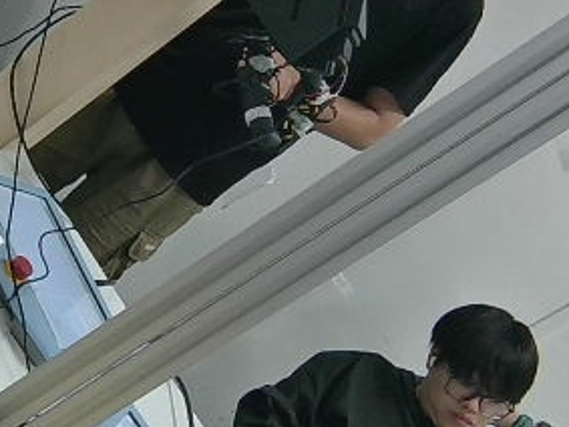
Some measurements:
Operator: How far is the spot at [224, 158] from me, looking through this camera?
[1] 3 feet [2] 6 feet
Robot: 2
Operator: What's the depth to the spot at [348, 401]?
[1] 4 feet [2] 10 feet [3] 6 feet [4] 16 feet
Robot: 3
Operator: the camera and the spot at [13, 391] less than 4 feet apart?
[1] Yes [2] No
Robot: 1
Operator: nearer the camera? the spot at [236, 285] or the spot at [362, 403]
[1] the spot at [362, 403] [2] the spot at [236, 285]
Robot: 2
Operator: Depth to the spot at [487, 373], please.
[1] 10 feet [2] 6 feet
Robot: 2
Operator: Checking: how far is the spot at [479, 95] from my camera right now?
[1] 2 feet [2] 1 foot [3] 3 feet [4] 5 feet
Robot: 1
